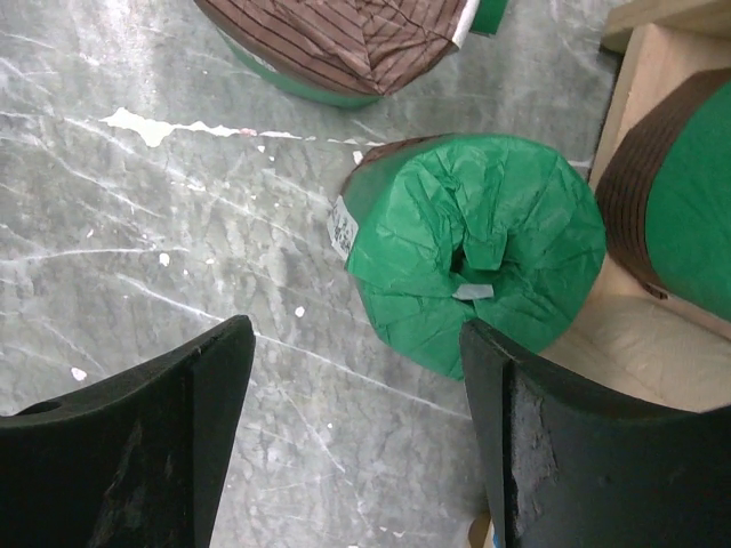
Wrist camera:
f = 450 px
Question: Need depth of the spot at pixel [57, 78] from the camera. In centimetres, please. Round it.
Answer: 25 centimetres

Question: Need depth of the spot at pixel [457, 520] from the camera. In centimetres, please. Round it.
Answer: 39 centimetres

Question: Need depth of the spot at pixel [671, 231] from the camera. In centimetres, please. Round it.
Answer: 19 centimetres

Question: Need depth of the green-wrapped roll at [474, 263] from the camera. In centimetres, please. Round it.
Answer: 20 centimetres

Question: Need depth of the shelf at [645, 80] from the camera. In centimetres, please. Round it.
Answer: 22 centimetres

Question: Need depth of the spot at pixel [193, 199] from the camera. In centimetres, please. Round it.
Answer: 28 centimetres

